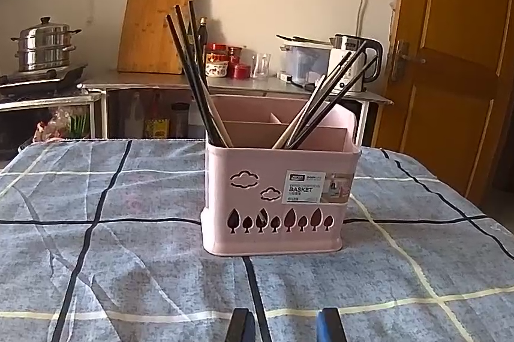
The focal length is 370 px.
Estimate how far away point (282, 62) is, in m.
1.657
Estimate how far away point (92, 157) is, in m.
0.540
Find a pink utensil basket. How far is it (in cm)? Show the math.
Location: (281, 200)
Edges: (206, 173), (351, 184)
Apparent span = sqrt((351 - 206)^2 + (184 - 173)^2) = 145 px
True span ≈ 14.2 cm
Depth = focal length * true span / apparent span = 370 * 14.2 / 145 = 36.2 cm
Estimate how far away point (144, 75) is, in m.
1.375
